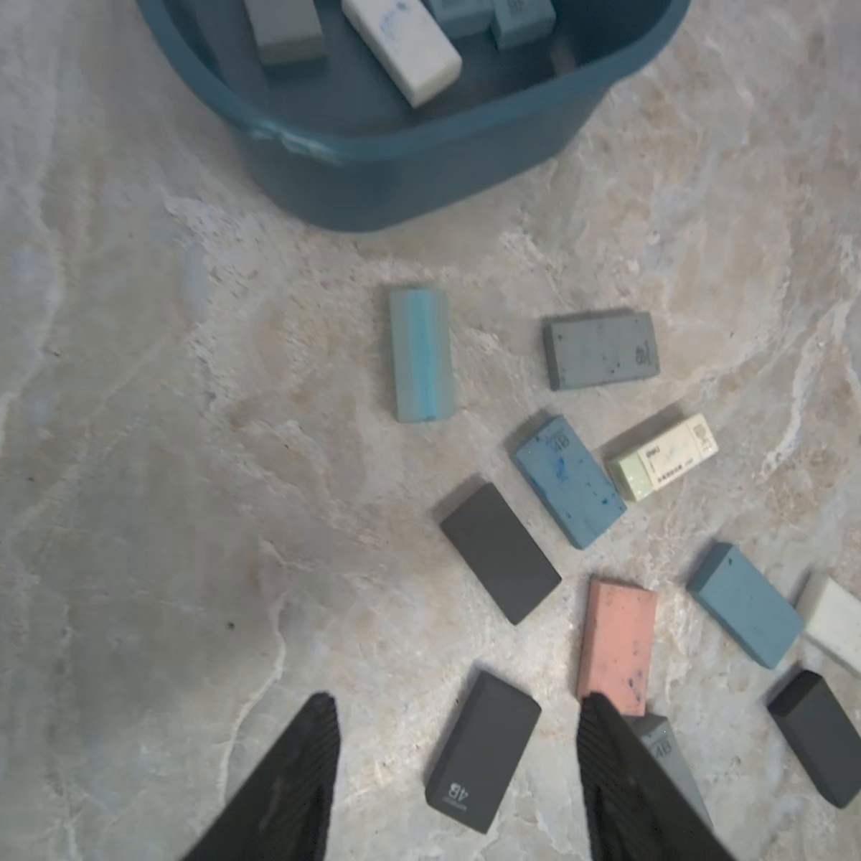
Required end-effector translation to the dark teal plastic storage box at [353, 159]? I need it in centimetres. 2.7 to the left, 9.1 up and 7.6 forward
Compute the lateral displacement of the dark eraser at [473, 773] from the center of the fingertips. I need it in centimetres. 0.4 to the right
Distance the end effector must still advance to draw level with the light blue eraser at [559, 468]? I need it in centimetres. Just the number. 9.8
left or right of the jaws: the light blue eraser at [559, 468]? right
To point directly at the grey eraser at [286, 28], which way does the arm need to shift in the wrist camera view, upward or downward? up
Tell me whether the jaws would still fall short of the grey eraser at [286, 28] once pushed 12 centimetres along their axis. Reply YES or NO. YES.
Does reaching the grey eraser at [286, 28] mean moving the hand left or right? left
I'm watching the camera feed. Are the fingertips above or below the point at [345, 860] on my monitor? Above.
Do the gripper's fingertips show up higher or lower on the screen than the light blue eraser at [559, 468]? Lower.
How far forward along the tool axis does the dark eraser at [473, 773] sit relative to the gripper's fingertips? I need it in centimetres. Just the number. 4.1
